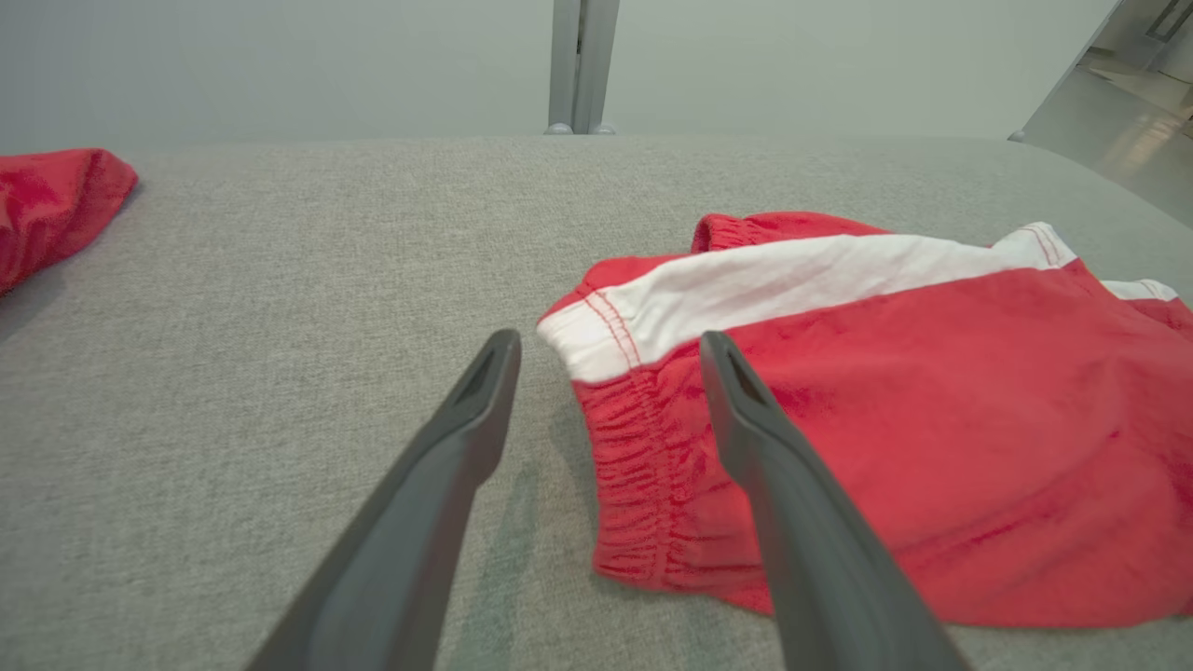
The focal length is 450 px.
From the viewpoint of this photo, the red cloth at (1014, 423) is 14.4 cm away.
